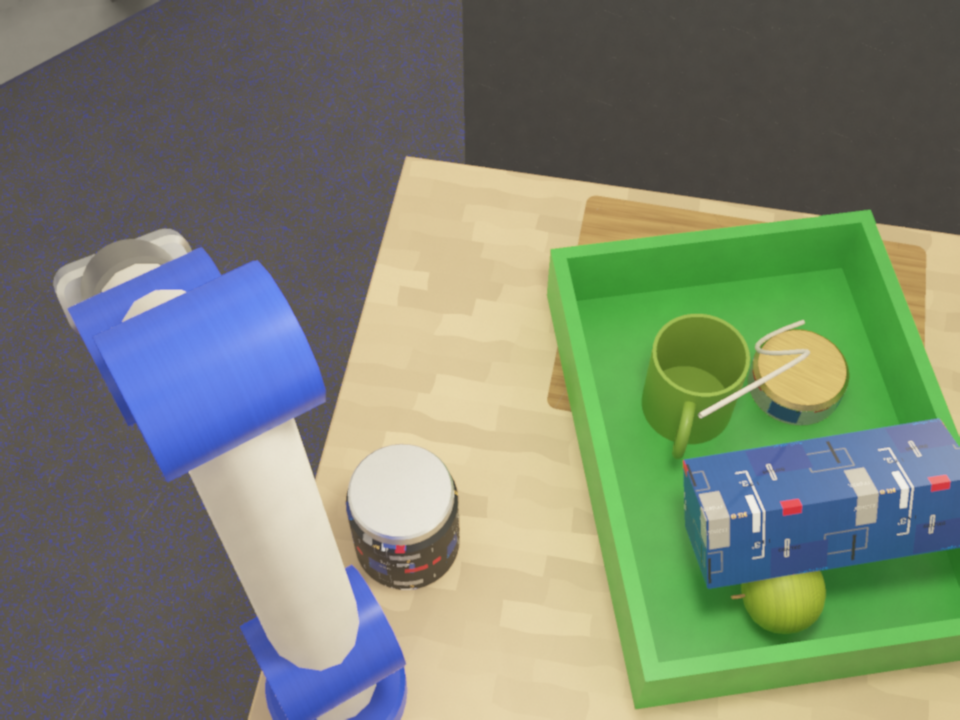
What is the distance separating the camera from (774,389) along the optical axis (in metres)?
1.085

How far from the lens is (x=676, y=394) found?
1033mm

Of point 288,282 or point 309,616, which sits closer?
point 309,616

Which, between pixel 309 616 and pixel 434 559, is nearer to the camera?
pixel 309 616

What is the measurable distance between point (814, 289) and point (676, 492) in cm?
26.0

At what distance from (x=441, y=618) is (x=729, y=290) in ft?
1.384

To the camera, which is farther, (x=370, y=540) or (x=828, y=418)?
(x=828, y=418)

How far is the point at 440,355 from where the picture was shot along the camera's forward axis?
114.8cm

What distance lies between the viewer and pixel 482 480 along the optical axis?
108.2 centimetres

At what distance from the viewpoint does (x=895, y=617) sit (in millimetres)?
1014

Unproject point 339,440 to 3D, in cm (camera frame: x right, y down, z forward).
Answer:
(-12.5, 7.2, 110.3)

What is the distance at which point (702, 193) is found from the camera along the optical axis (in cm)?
177.0

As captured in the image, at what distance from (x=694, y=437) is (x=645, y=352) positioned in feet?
0.337

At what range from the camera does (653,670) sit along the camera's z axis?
91.8 cm

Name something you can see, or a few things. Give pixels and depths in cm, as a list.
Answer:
- mug (693, 367): 113.3 cm

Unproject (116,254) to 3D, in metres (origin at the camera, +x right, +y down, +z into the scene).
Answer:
(-0.251, -0.073, 0.853)

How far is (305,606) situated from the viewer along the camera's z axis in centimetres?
77.7

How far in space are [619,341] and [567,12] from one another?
1.836ft
